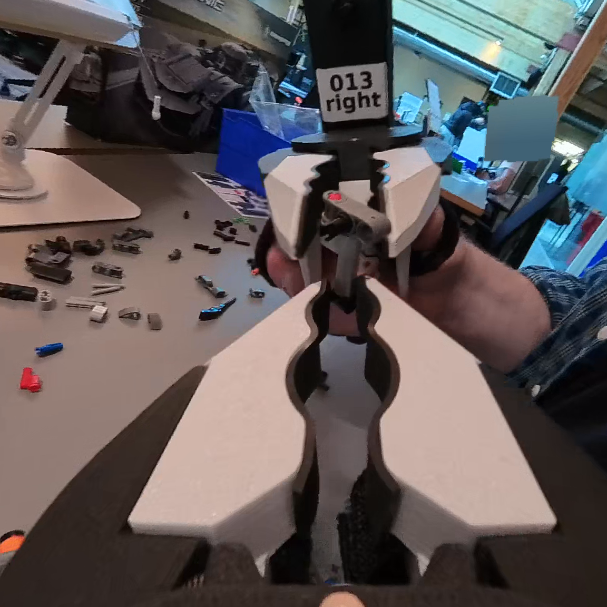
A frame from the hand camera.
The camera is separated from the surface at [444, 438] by 2.9 in.
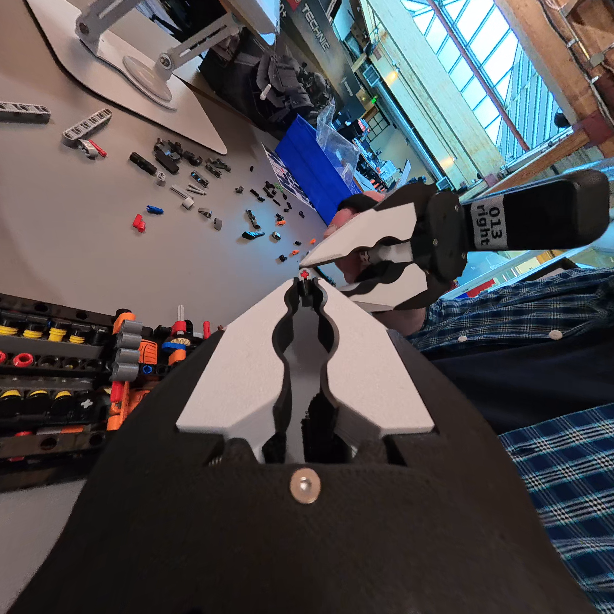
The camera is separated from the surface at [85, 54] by 11.5 in.
